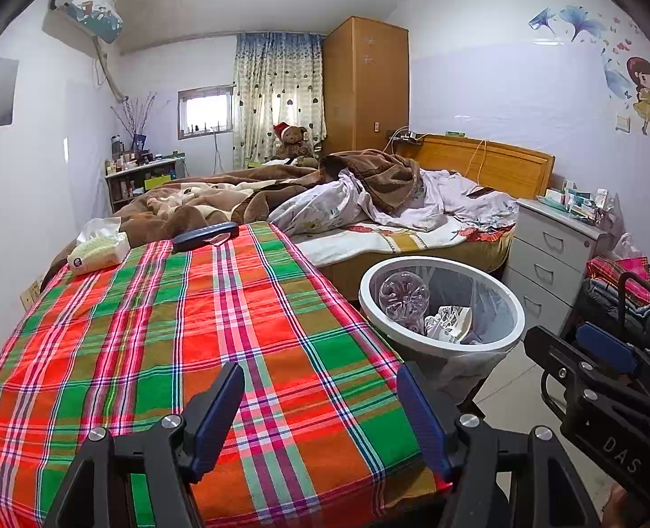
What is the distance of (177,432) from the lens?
63 millimetres

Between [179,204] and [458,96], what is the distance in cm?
189.2

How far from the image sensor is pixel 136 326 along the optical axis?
28.5cm

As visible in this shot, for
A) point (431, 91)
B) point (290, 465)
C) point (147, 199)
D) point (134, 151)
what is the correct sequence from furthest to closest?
point (134, 151) → point (431, 91) → point (147, 199) → point (290, 465)

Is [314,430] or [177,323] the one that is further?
[177,323]

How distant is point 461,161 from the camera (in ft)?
5.16

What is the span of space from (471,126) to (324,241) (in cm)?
149.0

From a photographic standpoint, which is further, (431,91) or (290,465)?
(431,91)

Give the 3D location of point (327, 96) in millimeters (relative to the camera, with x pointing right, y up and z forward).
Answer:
(25, 1702, 2415)

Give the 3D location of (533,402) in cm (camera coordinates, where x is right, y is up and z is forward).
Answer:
(72.4, -45.1, 65.7)

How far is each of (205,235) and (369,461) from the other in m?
0.50

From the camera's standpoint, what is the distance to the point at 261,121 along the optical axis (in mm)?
2441

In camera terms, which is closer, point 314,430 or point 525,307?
point 314,430

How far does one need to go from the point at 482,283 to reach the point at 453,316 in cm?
8.0

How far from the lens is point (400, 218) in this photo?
1.05 meters

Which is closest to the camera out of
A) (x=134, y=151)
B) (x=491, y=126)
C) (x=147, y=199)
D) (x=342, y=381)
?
(x=342, y=381)

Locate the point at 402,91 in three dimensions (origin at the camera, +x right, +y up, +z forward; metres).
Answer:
(0.674, 1.552, 2.036)

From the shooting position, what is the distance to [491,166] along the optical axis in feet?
4.41

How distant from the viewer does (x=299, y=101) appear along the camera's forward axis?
2484mm

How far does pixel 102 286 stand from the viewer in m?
0.38

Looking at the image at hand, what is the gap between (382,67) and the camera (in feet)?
6.23

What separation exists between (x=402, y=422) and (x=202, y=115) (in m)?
3.00

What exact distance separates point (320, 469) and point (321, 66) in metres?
3.09
